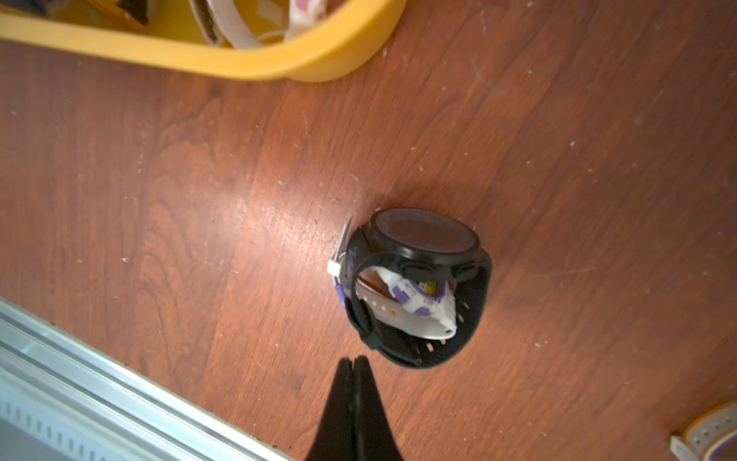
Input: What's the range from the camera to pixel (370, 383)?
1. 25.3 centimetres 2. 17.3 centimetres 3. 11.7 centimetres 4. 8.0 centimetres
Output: 4
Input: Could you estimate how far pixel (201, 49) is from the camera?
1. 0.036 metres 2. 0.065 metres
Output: 2
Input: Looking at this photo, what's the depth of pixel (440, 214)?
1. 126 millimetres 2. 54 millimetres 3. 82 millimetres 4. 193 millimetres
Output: 1
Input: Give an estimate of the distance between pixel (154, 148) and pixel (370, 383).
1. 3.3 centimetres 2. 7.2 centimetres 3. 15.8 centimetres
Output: 3
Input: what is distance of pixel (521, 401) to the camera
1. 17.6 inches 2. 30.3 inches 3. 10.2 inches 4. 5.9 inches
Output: 4
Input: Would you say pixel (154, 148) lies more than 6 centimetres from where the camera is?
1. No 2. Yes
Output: 2
